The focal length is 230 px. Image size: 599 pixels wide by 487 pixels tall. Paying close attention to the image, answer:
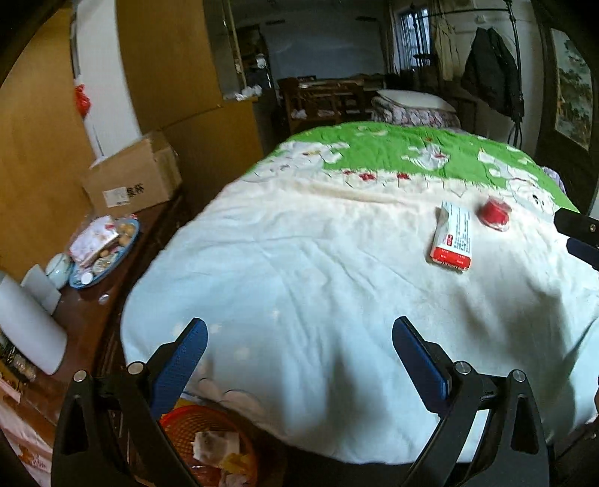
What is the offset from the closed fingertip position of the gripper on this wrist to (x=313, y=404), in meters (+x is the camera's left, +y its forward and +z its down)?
(-0.010, 0.019, 0.079)

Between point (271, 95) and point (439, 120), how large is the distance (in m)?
1.674

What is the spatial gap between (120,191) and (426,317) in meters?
0.995

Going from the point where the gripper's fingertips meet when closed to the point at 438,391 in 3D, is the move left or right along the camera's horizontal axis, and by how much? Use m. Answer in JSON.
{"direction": "right", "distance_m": 0.048}

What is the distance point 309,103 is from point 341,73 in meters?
2.182

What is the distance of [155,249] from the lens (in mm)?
645

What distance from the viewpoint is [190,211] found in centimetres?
96.3

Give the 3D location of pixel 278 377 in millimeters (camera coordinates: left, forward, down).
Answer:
(18, 167, 99)

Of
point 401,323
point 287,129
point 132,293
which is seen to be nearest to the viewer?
point 401,323

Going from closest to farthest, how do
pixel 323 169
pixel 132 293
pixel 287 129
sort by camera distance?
pixel 132 293 < pixel 323 169 < pixel 287 129

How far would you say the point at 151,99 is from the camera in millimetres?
664

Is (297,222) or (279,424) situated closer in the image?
(279,424)

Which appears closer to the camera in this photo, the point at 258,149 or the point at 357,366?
the point at 357,366

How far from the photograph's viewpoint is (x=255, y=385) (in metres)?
0.165

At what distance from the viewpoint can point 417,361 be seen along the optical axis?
80 millimetres

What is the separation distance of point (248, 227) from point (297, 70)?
378.0cm

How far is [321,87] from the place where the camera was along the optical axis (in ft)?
4.724

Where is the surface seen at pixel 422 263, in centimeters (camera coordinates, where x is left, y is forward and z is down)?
(-13.2, 22.6, 0.9)

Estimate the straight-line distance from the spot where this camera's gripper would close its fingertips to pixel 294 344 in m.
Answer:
0.070

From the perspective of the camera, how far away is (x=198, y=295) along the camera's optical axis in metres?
0.239

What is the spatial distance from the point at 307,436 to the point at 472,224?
318 millimetres

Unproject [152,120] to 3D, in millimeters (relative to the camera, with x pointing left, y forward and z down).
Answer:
(658, 727, -592)

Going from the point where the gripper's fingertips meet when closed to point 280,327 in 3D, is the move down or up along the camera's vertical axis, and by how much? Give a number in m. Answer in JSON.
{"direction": "down", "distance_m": 0.030}

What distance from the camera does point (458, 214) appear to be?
0.800 feet

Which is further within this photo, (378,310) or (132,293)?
(132,293)

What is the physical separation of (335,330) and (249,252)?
0.144 m

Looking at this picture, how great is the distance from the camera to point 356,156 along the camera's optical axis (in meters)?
0.462
